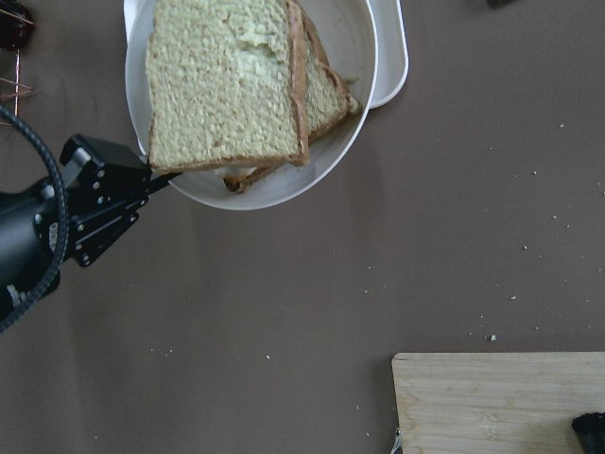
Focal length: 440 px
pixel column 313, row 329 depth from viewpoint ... 416 millimeters.
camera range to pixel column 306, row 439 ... 418 millimeters.
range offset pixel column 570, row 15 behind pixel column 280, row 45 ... 72 millimeters.
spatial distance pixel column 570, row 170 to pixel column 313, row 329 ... 253 millimeters.
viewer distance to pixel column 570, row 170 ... 325 millimeters.
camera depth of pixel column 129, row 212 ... 293 millimeters.
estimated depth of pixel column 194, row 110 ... 271 millimeters.
